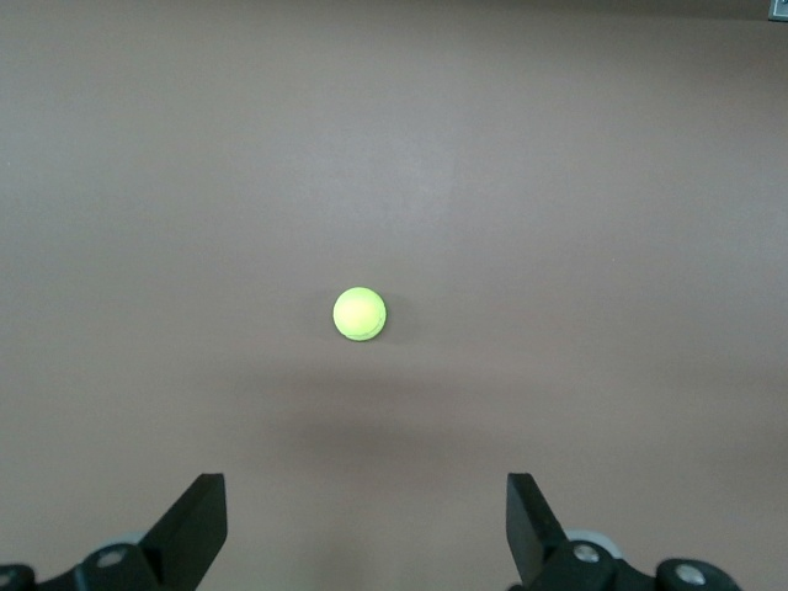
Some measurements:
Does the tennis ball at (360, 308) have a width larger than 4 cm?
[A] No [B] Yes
B
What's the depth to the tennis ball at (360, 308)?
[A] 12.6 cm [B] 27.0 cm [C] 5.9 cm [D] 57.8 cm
D
